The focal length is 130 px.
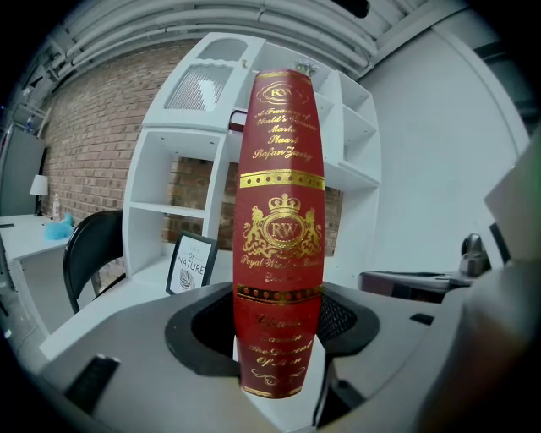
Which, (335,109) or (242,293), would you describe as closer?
(242,293)

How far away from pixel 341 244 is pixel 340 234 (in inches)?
2.61

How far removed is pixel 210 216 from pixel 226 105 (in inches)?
13.88

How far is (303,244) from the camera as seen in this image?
74 millimetres

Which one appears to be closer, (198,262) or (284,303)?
(284,303)

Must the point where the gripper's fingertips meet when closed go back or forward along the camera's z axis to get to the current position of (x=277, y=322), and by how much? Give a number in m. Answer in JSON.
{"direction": "back", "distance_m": 0.044}

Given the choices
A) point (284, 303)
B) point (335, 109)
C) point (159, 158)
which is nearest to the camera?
point (284, 303)

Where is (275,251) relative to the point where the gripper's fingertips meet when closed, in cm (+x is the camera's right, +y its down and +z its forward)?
(-0.6, -3.4, -3.9)

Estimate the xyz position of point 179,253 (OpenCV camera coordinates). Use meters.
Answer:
(-0.275, 0.107, 0.326)

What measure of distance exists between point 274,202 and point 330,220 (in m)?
0.838

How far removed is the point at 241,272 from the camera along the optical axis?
0.249ft

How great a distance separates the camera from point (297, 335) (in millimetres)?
68

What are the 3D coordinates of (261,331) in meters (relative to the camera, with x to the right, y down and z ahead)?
(-0.007, 0.074, 0.067)

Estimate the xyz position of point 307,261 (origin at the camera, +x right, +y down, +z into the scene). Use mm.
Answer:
(22, 27, 74)

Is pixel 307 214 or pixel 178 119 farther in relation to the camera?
pixel 178 119

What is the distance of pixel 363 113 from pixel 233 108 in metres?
0.800

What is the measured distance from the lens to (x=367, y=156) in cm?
56.9

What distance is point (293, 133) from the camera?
78 millimetres

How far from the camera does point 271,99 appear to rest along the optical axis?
0.084 m

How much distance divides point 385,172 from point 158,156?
4.401 feet

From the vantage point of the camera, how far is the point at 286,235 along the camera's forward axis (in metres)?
0.071

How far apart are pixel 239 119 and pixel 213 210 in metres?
0.285

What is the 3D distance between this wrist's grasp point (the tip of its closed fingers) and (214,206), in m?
0.344

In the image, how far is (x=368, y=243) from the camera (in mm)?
540

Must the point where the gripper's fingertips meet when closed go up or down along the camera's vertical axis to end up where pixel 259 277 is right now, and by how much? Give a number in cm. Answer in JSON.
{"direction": "up", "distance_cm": 1.8}

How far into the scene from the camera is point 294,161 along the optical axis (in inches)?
2.96

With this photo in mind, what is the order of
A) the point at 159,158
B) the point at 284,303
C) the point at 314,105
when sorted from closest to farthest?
the point at 284,303
the point at 314,105
the point at 159,158
